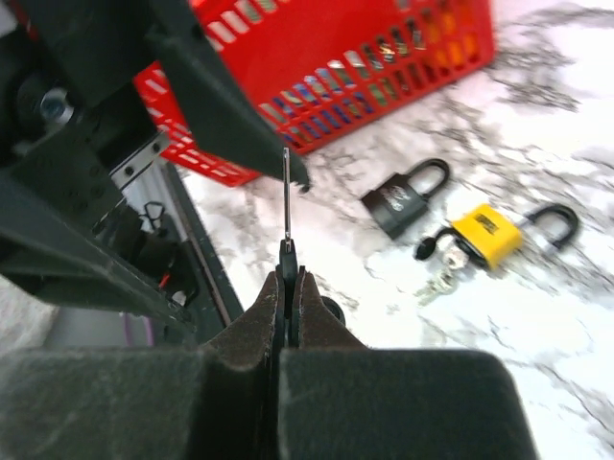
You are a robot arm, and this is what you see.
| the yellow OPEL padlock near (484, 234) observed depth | 29.7 centimetres |
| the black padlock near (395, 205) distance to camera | 36.0 centimetres |
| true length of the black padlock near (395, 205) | 8.8 centimetres |
